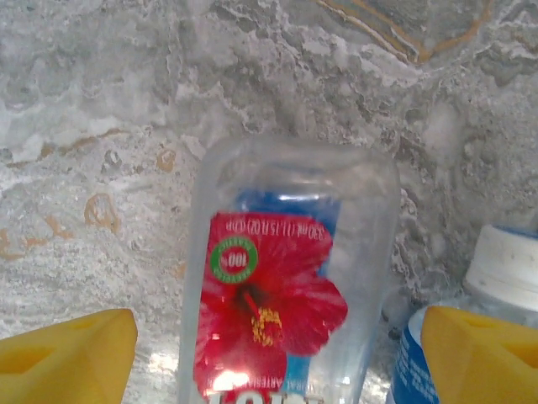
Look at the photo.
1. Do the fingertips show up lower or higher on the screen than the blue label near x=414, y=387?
Higher.
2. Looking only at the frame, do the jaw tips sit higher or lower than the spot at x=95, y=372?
Higher.
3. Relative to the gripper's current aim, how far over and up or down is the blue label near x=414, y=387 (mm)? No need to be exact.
47 millimetres to the right, 34 millimetres down.
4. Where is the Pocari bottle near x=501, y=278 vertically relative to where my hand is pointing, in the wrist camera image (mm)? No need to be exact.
7 millimetres up.
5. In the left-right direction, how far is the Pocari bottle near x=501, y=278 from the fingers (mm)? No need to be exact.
70 millimetres to the right.
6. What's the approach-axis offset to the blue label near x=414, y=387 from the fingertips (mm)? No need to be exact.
About 6 millimetres.
